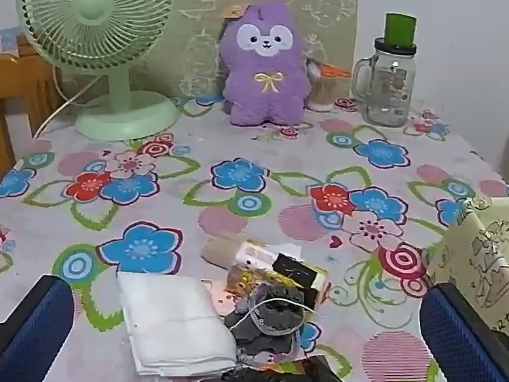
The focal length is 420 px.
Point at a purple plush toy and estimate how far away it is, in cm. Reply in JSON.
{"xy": [260, 48], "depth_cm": 64.5}
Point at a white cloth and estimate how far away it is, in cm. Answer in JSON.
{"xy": [178, 333], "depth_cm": 26.4}
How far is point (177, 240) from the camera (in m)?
0.41
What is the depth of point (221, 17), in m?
0.72
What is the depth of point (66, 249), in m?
0.39
